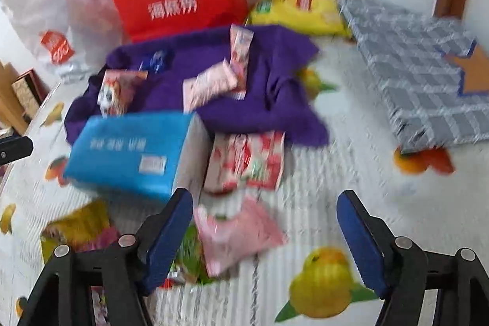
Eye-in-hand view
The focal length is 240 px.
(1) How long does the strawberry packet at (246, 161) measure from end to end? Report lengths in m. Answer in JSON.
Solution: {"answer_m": 0.075}
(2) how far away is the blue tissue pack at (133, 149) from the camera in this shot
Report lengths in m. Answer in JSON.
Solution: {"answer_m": 0.199}
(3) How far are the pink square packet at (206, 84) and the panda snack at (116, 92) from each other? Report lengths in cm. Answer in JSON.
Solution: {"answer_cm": 13.4}
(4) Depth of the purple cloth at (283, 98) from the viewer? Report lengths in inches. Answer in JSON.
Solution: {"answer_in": 10.0}
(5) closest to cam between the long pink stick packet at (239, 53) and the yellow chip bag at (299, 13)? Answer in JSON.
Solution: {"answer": "long pink stick packet"}
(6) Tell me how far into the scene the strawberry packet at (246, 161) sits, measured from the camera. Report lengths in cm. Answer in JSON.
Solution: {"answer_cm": 22.6}
